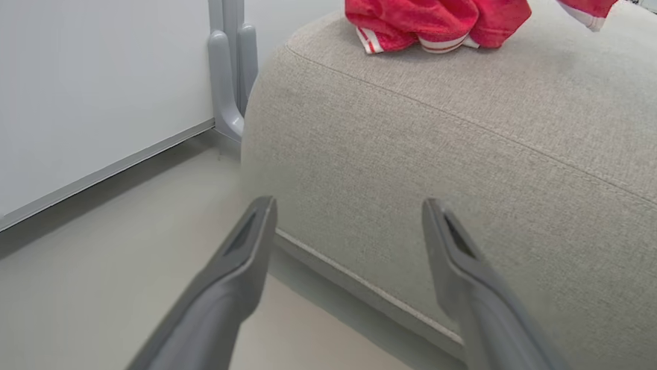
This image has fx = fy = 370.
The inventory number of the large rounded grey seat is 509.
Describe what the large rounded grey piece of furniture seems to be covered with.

It seems to be covered with woven fabric.

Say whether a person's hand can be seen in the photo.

No, there is no hand in view.

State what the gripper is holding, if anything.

Nothing

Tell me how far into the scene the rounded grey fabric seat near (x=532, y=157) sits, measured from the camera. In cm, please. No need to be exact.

28

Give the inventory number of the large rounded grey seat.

509

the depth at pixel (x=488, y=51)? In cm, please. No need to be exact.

35

